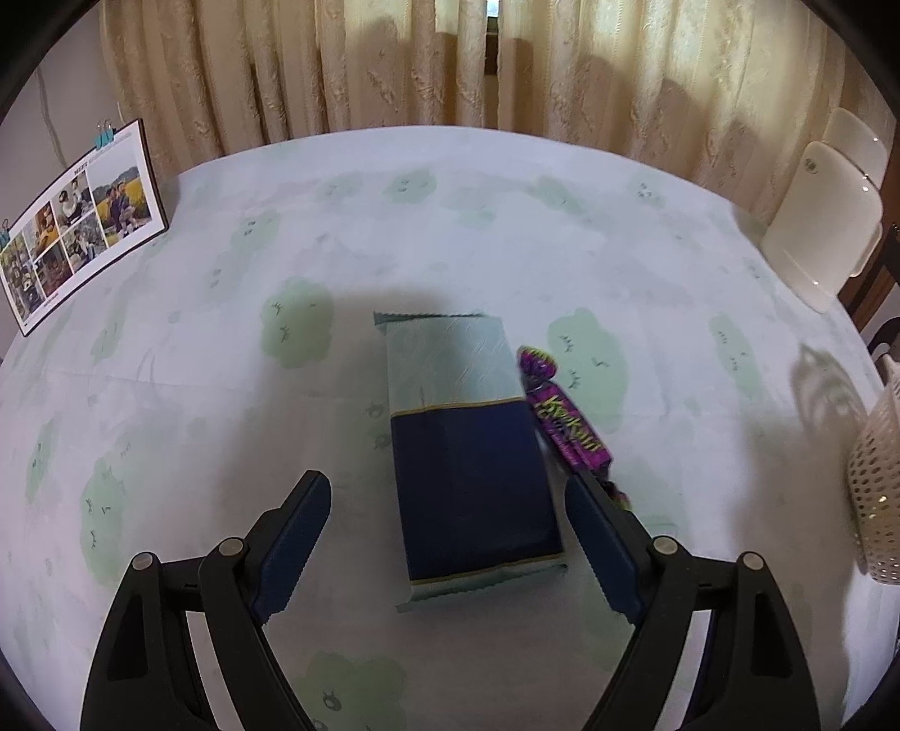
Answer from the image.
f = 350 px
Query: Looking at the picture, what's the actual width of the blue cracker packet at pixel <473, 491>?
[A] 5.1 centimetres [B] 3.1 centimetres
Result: [A]
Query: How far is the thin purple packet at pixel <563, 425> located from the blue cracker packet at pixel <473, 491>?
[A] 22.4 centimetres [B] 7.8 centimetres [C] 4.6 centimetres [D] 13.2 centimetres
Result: [C]
